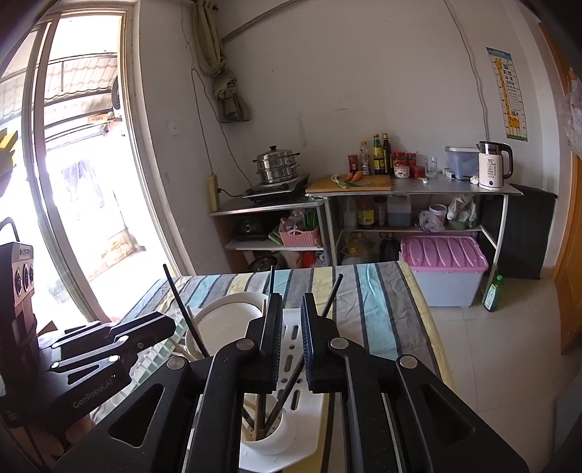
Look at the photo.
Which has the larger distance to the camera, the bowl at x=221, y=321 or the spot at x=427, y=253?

spot at x=427, y=253

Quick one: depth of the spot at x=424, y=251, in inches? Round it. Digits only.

43

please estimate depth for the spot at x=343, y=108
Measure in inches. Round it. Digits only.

47

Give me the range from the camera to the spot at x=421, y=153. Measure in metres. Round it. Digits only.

1.13

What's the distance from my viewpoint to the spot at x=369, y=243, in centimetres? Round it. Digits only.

145

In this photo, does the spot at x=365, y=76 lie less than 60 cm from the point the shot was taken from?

No.

